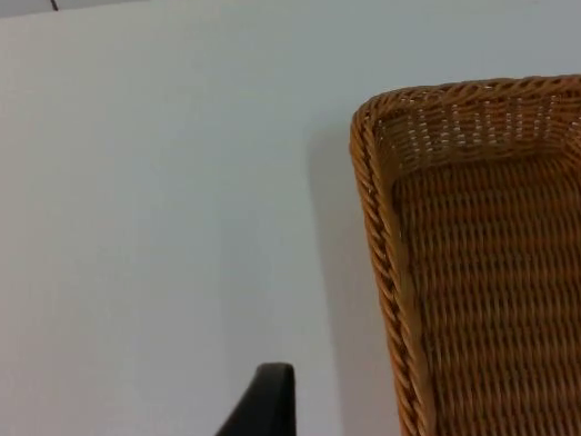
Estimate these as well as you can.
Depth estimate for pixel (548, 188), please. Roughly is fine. 465 millimetres
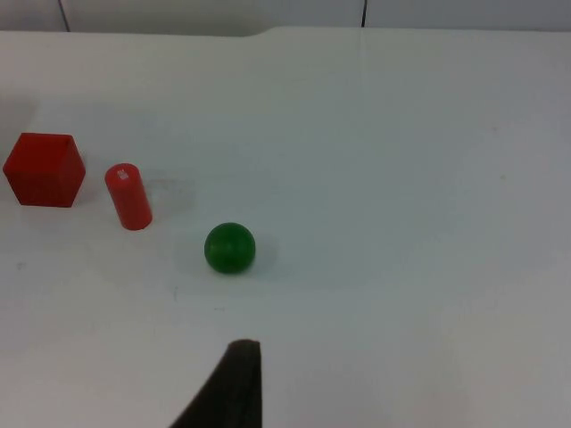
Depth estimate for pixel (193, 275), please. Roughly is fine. 471 millimetres
